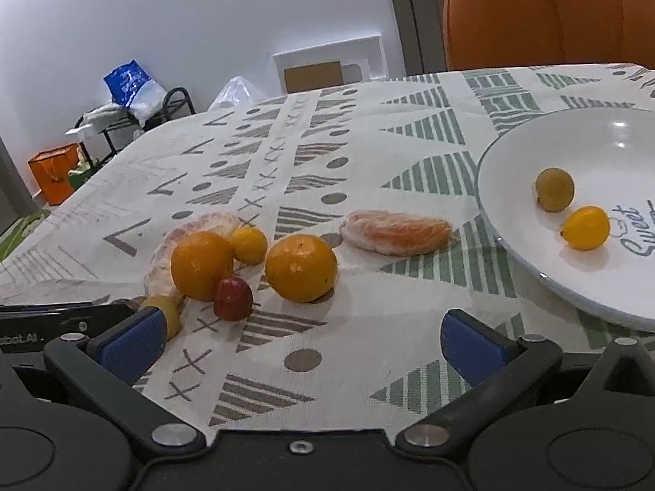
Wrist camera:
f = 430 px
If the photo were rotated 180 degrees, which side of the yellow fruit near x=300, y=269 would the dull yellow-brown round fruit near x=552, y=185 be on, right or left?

Left

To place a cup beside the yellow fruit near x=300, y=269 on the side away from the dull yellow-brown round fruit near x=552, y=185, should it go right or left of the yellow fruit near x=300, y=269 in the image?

Left

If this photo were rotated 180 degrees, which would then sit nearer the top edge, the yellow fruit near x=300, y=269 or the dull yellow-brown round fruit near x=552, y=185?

The yellow fruit

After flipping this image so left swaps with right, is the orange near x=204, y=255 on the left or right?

Right

